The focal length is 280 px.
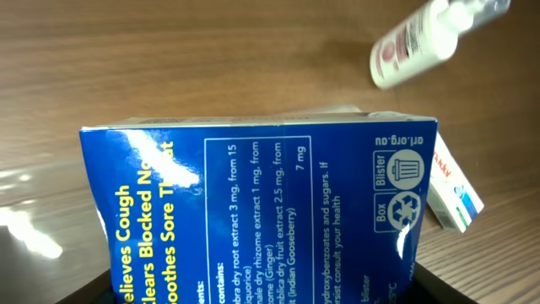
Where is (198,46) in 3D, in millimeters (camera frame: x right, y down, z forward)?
(-74, -110, 283)

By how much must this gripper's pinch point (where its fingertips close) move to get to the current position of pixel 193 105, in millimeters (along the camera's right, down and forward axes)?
(-75, -80, 177)

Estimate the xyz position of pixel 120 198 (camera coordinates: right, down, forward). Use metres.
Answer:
(-0.034, 0.010, 0.061)

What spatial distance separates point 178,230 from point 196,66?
0.814 feet

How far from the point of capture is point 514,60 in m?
0.429

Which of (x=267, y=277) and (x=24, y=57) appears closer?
(x=267, y=277)

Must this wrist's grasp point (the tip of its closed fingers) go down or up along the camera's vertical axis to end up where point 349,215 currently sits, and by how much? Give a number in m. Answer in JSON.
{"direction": "up", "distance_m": 0.019}

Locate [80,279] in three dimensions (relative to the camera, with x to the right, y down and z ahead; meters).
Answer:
(-0.158, 0.106, 0.226)

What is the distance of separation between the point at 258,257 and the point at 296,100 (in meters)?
0.260

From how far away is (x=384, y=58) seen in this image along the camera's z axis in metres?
0.310

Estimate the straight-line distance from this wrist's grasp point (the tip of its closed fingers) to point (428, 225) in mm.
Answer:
317

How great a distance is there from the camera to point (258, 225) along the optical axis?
6.2 cm

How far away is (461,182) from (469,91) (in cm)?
15.1

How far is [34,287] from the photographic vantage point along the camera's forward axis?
0.217 metres

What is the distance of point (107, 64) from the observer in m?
0.255

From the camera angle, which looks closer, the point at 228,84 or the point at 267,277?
the point at 267,277

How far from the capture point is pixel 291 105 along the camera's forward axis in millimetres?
304

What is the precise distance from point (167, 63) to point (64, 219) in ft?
0.546

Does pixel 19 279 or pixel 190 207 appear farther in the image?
pixel 19 279

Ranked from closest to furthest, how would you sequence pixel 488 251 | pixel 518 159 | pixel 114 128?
pixel 114 128, pixel 488 251, pixel 518 159

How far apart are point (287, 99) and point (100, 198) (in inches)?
10.18

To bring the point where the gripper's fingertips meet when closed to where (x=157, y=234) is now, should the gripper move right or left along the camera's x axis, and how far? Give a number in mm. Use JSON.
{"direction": "left", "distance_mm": 25}

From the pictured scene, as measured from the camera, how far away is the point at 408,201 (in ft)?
0.203

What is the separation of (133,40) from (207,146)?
26.0 centimetres

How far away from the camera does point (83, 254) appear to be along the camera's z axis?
0.229m

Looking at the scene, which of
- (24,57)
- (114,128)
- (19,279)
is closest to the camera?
(114,128)

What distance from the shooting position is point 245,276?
6.2 cm
